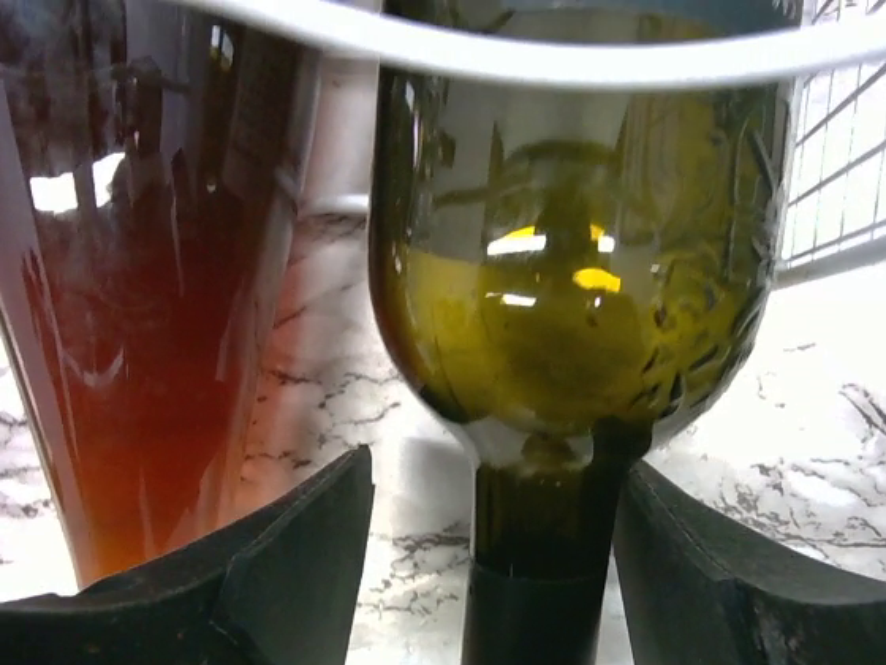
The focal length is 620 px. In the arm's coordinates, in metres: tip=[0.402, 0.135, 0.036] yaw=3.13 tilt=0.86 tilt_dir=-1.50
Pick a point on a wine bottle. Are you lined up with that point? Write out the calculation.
Wine bottle: at (571, 244)
Spot straight below the gripper: (486, 465)
Offset right in the image: about 0.021 m
Offset up in the image: about 0.040 m
Image right, in the arm's axes = (cos(yaw), sin(yaw)) = (cos(3.13), sin(3.13)) = (-1.000, 0.012)
Image up, in the arm's axes = (-sin(yaw), cos(yaw)) = (-0.012, -1.000)
Move = offset right * image right + offset up * image up = 0.021 * (-1.000, 0.012) + 0.040 * (-0.012, -1.000) = (-0.021, -0.040) m
New position = tip + move = (0.402, 0.135) + (-0.021, -0.040) = (0.381, 0.095) m
Distance to move = sqrt((-0.021)^2 + (-0.040)^2) = 0.045 m
Lined up (within 0.02 m)? 0.045 >= 0.02, so no
